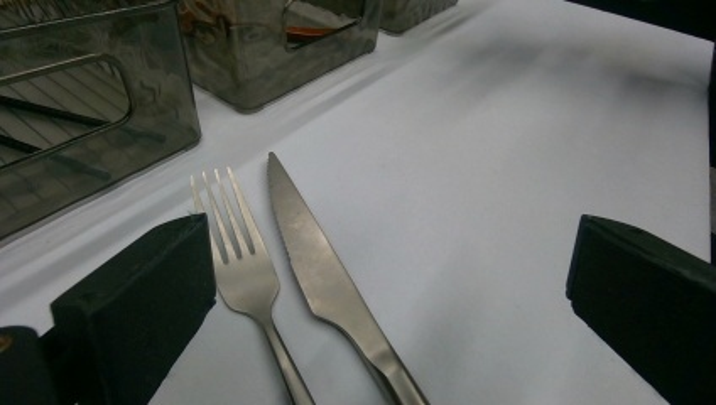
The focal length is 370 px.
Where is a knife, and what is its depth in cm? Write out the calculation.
Position in the image: (331, 294)
Edge pixels: (309, 303), (351, 277)
Span in the image = √((351 - 309)² + (303 - 277)²) = 49 px
Physical span ≈ 2.1 cm
Depth = focal length · physical span / span in the image = 370 · 2.1 / 49 = 15.9 cm
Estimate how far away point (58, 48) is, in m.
0.134
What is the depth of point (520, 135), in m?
0.255
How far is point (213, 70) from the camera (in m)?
0.227
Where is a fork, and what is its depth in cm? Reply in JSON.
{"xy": [247, 280], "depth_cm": 15.4}
